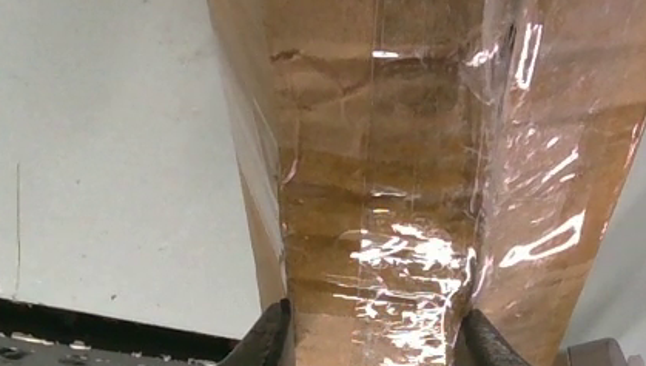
From the lens, the point at (22,238) is about 304 mm away.
From the lens, the point at (5,349) is about 335 mm away.
From the lens, the point at (344,212) is about 126 mm away.
From the lens, the point at (292,3) is about 105 mm away.
From the lens, the point at (248,258) is about 355 mm away.
From the lens, the point at (605,355) is about 178 mm away.
